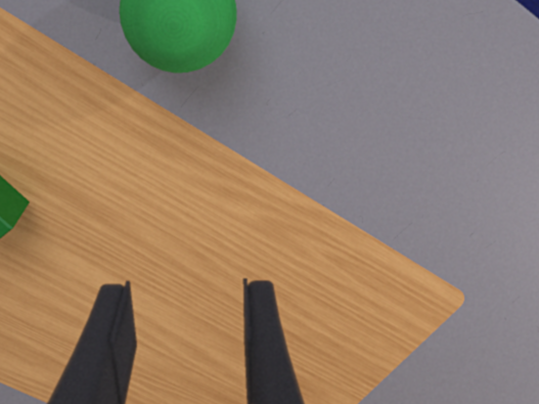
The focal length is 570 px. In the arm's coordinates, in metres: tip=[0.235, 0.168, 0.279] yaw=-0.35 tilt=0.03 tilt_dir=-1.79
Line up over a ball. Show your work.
Ball: at (178, 11)
Where the gripper would land: (208, 65)
Error right in the image ≈ -0.010 m
Error up in the image ≈ 0.040 m
Image right, in the arm's axes = (cos(yaw), sin(yaw)) = (cos(-0.35), sin(-0.35)) = (0.939, -0.343)
Image up, in the arm's axes = (-sin(yaw), cos(yaw)) = (0.343, 0.939)
Move = error right × image right + error up × image up = -0.010 × (0.939, -0.343) + 0.040 × (0.343, 0.939) = (0.004, 0.041) m
Goal = tip + move = (0.235, 0.168) + (0.004, 0.041) = (0.239, 0.209) m
Distance to move = √(0.004² + 0.041²) = 0.041 m
Lined up before the move (within 0.02 m)? 0.041 ≥ 0.02, so no
